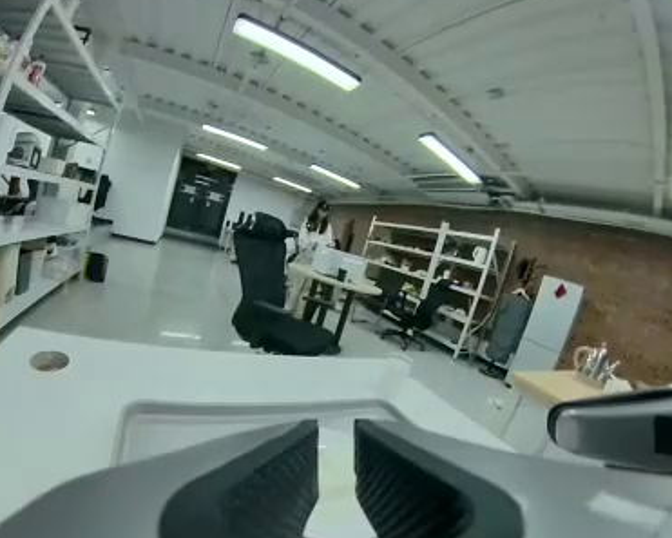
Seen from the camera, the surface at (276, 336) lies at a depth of 131 centimeters.
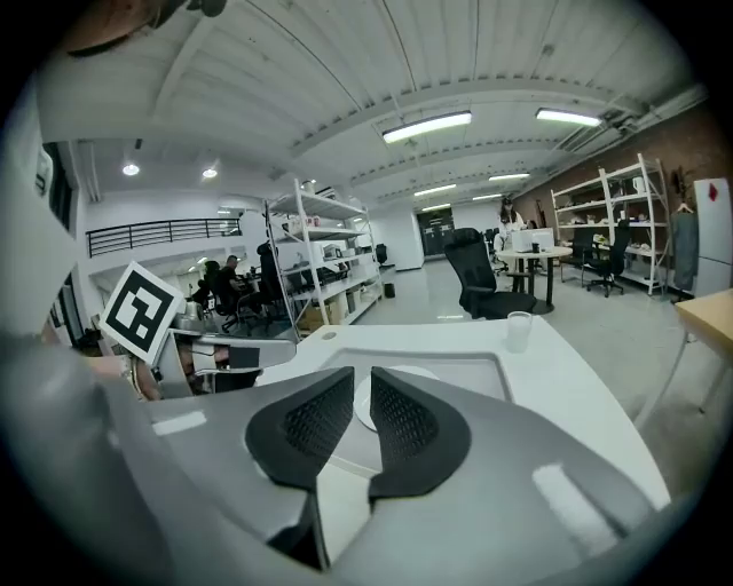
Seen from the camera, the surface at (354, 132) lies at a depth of 194 centimeters.
